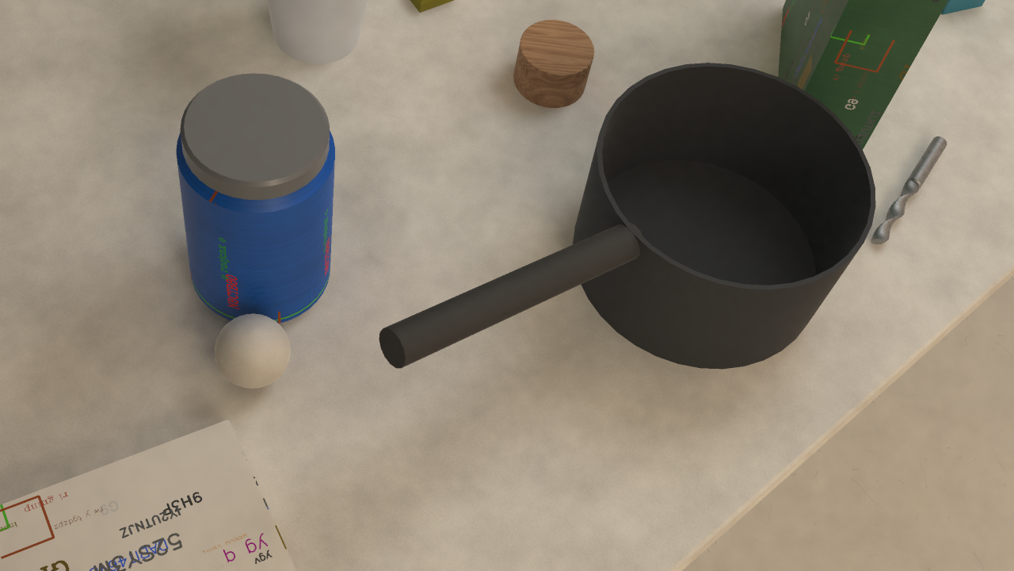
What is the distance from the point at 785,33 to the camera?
0.964 meters

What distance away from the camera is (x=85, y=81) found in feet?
2.845

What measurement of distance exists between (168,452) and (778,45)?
541mm

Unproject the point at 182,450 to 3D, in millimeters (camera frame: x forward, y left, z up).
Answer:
(713, 177, -90)

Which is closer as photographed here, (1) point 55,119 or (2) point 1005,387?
(1) point 55,119

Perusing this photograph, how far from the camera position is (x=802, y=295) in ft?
2.464

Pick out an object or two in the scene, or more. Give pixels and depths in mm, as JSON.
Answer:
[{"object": "ball", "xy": [252, 350], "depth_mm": 728}]

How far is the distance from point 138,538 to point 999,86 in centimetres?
69.8

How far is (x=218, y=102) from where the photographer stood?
2.278ft

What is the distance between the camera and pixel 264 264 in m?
0.724

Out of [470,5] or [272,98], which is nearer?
[272,98]

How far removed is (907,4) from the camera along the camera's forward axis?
0.782 meters

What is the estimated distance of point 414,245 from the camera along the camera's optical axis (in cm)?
83.1

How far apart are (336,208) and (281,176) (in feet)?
0.542

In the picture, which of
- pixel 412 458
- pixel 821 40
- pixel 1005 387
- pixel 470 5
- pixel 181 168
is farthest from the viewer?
pixel 1005 387

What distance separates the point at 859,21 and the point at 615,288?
0.729 feet

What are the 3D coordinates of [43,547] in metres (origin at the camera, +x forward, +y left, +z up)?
(0.673, 0.239, -0.135)

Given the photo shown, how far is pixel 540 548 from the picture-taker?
73.1cm
